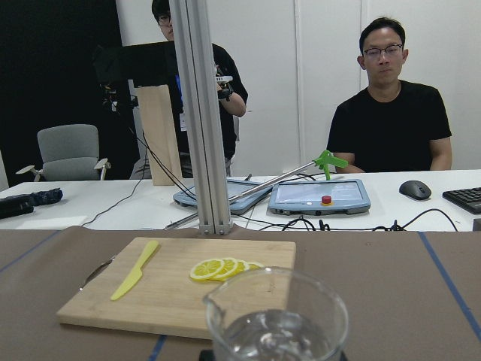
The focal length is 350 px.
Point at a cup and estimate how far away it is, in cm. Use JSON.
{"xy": [269, 313], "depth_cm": 13.9}
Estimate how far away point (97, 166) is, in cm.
246.8
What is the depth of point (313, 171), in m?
1.470
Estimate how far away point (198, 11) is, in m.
0.595
